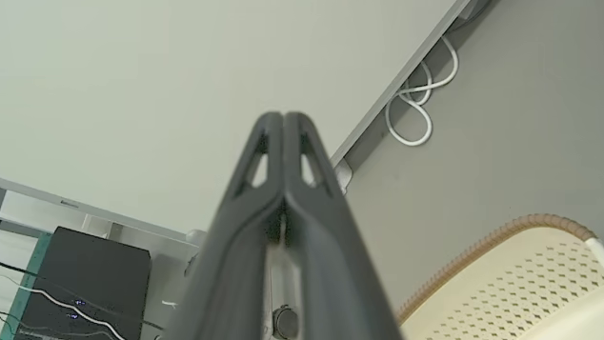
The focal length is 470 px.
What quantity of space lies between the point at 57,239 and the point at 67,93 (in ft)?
5.405

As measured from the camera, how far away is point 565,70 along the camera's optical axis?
2.026 feet

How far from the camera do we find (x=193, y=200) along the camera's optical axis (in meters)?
0.964

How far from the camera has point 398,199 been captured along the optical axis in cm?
84.1

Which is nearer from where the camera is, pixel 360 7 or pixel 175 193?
pixel 360 7

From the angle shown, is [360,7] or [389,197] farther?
[389,197]

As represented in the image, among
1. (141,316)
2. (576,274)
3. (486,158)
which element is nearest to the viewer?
(576,274)

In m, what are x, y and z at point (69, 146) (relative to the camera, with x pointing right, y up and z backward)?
(-0.425, 0.042, -0.833)

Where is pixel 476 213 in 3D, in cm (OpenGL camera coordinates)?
(24.8, -6.1, -68.4)

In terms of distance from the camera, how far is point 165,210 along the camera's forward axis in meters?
0.973

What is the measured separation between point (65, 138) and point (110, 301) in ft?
4.937

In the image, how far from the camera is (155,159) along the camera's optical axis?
87.6cm

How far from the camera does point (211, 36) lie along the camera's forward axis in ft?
2.350

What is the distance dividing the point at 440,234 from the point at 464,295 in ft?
0.749

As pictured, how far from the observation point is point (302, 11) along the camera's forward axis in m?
0.708

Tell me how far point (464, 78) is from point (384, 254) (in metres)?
0.330

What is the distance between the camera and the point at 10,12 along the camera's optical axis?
0.651 meters

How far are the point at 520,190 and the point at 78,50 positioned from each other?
0.683m

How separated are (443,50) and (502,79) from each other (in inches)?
6.55

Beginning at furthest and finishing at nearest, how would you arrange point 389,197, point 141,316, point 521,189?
point 141,316 > point 389,197 > point 521,189

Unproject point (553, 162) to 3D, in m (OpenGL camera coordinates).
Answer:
(0.318, 0.010, -0.598)

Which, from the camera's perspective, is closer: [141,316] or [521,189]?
[521,189]

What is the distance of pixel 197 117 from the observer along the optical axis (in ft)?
2.697
